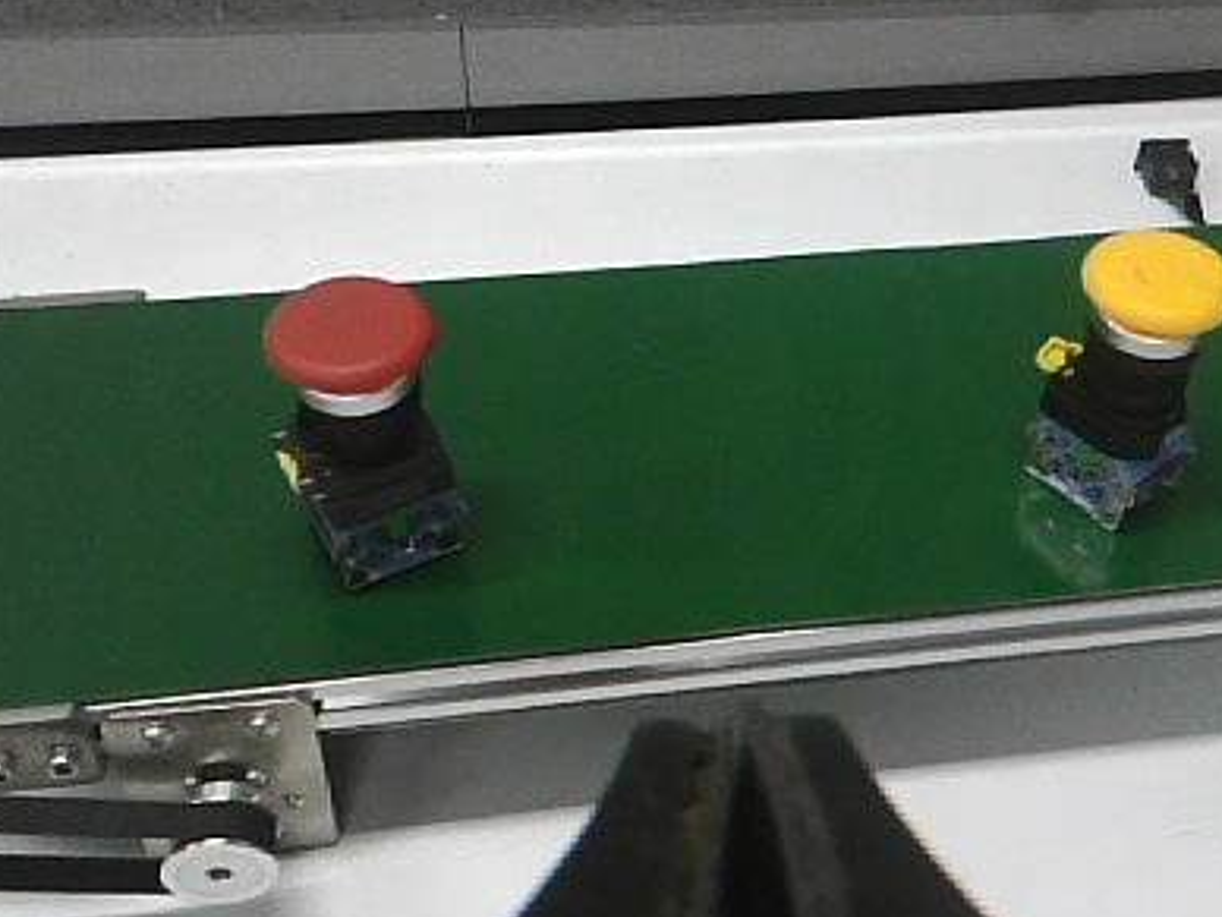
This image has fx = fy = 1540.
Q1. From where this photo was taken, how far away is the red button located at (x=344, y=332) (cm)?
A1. roughly 36.3cm

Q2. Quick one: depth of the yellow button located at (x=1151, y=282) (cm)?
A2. roughly 37.8cm

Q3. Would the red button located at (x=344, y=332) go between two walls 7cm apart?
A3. yes

